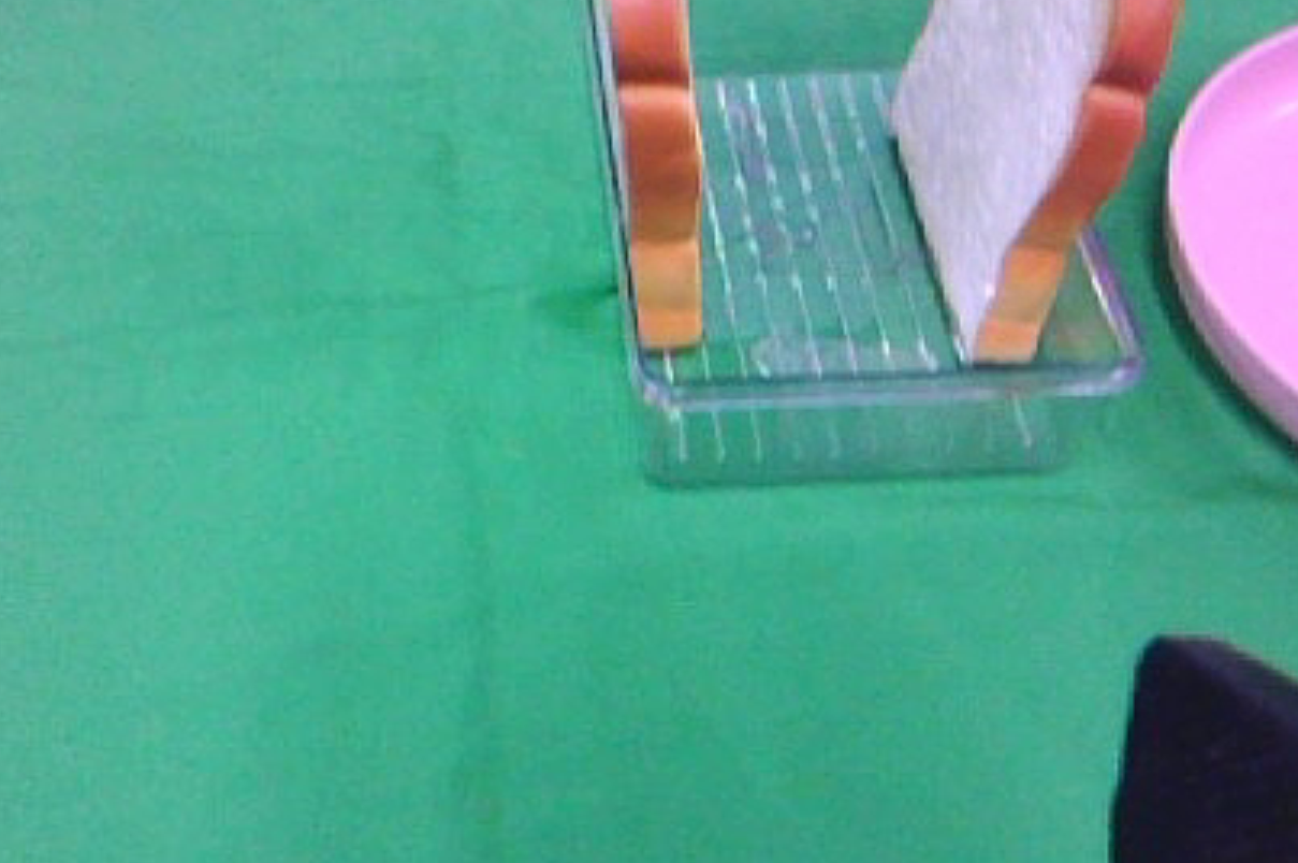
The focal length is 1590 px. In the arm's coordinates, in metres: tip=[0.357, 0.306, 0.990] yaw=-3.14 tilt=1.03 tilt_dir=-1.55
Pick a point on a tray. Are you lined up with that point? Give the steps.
Tray: pixel (742, 394)
Spot straight below the gripper: below the picture
Offset right in the picture: about 0.068 m
Offset up in the picture: about 0.200 m
Picture right, in the arm's axes = (cos(yaw), sin(yaw)) = (cos(-3.14), sin(-3.14)) = (-1.000, -0.002)
Picture up, in the arm's axes = (-sin(yaw), cos(yaw)) = (0.002, -1.000)
Move = offset right * picture right + offset up * picture up = 0.068 * (-1.000, -0.002) + 0.200 * (0.002, -1.000) = (-0.068, -0.200) m
Goal = tip + move = (0.357, 0.306) + (-0.068, -0.200) = (0.289, 0.106) m
Distance to move = sqrt((-0.068)^2 + (-0.200)^2) = 0.211 m
Lined up (within 0.02 m)? 0.211 >= 0.02, so no
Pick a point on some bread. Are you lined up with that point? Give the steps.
Bread: pixel (1045, 43)
Spot straight below the gripper: below the picture
Offset right in the picture: about 0.149 m
Offset up in the picture: about 0.279 m
Picture right, in the arm's axes = (cos(yaw), sin(yaw)) = (cos(-3.14), sin(-3.14)) = (-1.000, -0.002)
Picture up, in the arm's axes = (-sin(yaw), cos(yaw)) = (0.002, -1.000)
Move = offset right * picture right + offset up * picture up = 0.149 * (-1.000, -0.002) + 0.279 * (0.002, -1.000) = (-0.148, -0.279) m
Goal = tip + move = (0.357, 0.306) + (-0.148, -0.279) = (0.209, 0.027) m
Distance to move = sqrt((-0.148)^2 + (-0.279)^2) = 0.316 m
Lined up (within 0.02 m)? 0.316 >= 0.02, so no
